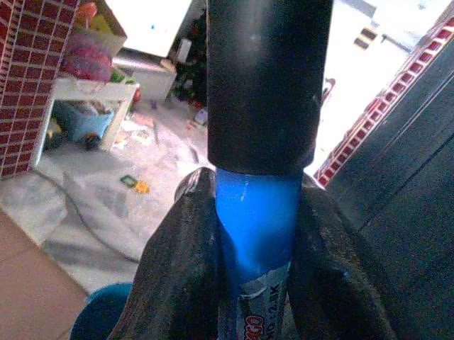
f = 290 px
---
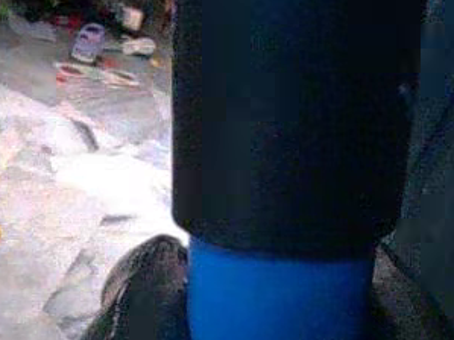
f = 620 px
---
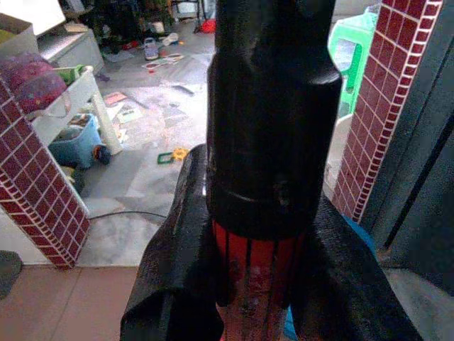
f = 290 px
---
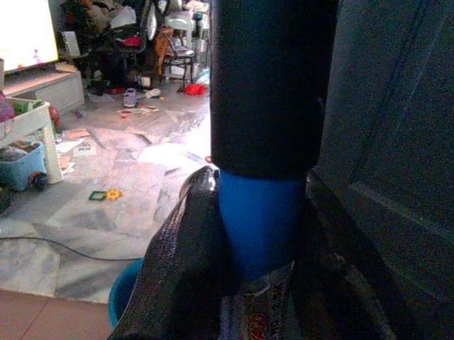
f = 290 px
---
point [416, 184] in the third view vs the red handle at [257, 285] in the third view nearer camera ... The red handle at [257, 285] in the third view.
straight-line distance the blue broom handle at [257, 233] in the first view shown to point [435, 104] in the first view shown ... 54.1 cm.
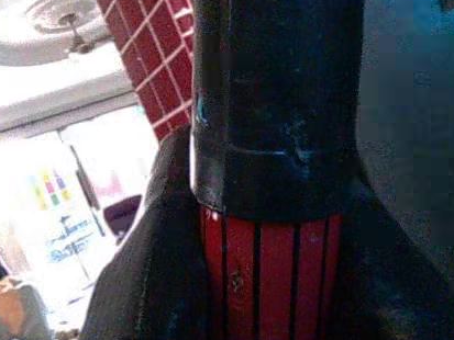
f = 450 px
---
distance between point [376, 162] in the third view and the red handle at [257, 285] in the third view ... 67.2 cm.
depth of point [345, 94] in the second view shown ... 6.0 cm.
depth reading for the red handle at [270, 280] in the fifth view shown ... 6.0 cm.
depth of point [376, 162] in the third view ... 65.4 cm.
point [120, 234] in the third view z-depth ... 98.9 cm.
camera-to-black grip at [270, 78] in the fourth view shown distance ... 5.7 cm.
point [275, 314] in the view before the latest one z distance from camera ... 7.9 cm.
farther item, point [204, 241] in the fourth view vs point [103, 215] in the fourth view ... Point [103, 215] in the fourth view.
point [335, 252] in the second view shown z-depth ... 6.1 cm.
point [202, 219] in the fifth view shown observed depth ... 6.4 cm.
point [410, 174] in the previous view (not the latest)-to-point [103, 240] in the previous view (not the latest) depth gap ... 69.4 cm.
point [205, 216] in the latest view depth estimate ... 6.3 cm.
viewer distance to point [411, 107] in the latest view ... 43.8 cm.
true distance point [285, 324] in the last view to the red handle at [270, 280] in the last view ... 0.7 cm.
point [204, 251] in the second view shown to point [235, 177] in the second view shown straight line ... 0.9 cm.
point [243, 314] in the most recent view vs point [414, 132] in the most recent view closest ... Point [243, 314] in the most recent view.
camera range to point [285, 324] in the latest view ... 6.3 cm.
